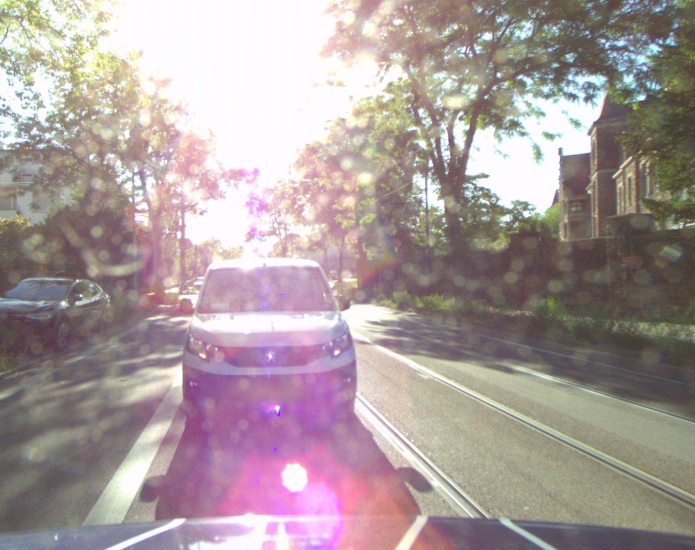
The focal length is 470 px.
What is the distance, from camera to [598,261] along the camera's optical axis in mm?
15319

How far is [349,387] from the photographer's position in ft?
14.8

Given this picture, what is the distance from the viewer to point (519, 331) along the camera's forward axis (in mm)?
12621

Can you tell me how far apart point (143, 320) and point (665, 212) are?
64.3 ft

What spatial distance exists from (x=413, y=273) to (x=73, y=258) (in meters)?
20.3

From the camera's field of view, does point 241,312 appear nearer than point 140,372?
Yes

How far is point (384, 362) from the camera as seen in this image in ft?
29.3

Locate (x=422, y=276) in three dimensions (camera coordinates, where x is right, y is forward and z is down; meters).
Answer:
(3.91, 28.24, 0.10)

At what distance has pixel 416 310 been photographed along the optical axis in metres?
19.4

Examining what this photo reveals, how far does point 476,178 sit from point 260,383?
148 ft

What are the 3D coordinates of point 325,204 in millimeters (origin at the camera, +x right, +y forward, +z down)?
(-2504, 42691, -6340)

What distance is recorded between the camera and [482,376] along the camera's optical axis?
8.42 meters

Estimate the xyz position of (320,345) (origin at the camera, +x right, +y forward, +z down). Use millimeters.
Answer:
(-316, 4565, 679)

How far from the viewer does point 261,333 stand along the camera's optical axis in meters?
4.69

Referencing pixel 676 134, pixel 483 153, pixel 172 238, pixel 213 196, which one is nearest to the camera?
pixel 676 134

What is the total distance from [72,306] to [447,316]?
37.6 feet

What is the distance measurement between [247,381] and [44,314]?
7.27m

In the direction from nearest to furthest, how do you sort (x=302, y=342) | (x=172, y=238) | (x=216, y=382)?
(x=216, y=382), (x=302, y=342), (x=172, y=238)

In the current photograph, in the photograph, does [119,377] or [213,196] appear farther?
[213,196]

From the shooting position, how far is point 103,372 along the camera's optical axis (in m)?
7.84

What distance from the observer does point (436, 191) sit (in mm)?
16584

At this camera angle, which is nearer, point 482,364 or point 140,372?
point 140,372

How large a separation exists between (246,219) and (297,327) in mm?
68182
